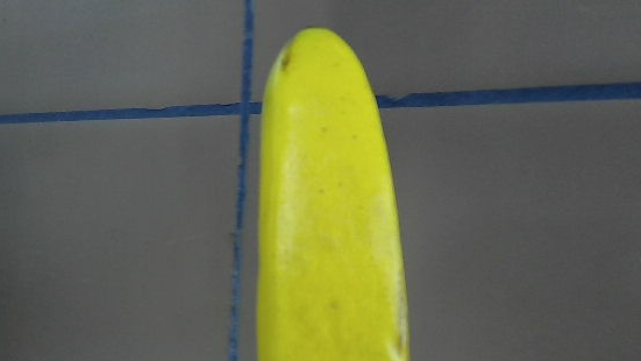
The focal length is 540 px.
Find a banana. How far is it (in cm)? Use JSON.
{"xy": [332, 331], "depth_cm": 10.6}
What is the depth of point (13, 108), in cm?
60.4
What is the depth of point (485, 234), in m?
0.38
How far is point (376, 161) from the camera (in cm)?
11.5
